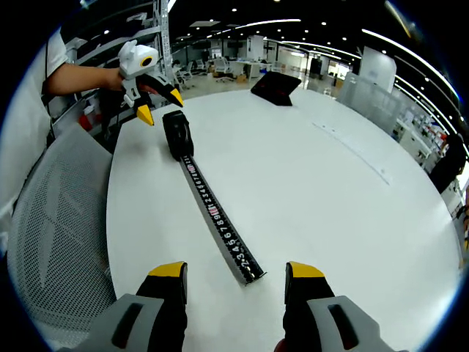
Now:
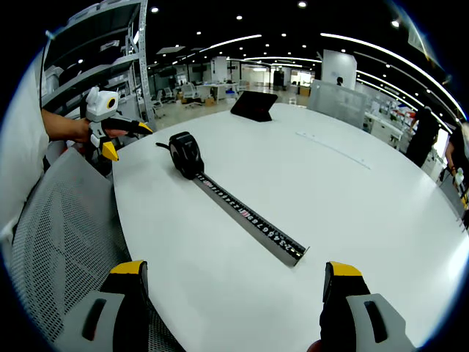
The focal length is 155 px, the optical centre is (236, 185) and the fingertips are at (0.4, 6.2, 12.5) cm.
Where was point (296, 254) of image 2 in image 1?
[251, 275]
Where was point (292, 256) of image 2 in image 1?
[244, 275]
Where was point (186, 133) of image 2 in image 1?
[179, 112]
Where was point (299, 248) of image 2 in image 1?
[257, 269]
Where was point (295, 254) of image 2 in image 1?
[250, 273]
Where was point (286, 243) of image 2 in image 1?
[244, 258]
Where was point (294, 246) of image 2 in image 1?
[252, 265]
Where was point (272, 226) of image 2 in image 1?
[236, 233]
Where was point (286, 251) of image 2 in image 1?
[240, 268]
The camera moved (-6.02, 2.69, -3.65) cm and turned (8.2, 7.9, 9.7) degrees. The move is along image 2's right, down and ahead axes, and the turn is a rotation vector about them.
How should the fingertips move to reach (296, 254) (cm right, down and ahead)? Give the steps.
In image 1: (251, 275)
Lens distortion: significant, but it mostly cancels in the depth
Corrected for the turn = (251, 275) rotated by (-8.2, -7.9, -9.7) degrees = (248, 304)
Parallax in y = 304 - 254 = 50 px
Pixels from centre = 304 - 185 = 119 px
Depth = (focal length · move down - pixels from centre · move ahead) / parallax = (155 · 2.69 - 119 · (-3.65)) / 50 = (416.95 - (-434.35)) / 50 = 851.3 / 50 = 17.0 cm
Right of the camera ≈ 7.5 cm
Down from the camera ≈ 8.6 cm
Offset = (right, down, depth) - fingertips = (7.5, 8.6, 17.0) - (0.4, 6.2, 12.5) = (7.1, 2.4, 4.5) cm
Between the fingers? no
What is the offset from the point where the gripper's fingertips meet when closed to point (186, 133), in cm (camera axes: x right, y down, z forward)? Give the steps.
In image 1: (179, 112)
Lens distortion: too large to triangulate
Depth ≈ 28.8 cm
Right of the camera ≈ -10.0 cm
Down from the camera ≈ -10.4 cm
Offset = (right, down, depth) - fingertips = (-10.0, -10.4, 28.8) - (0.4, 6.2, 12.5) = (-10.4, -16.6, 16.3) cm
Between the fingers? no
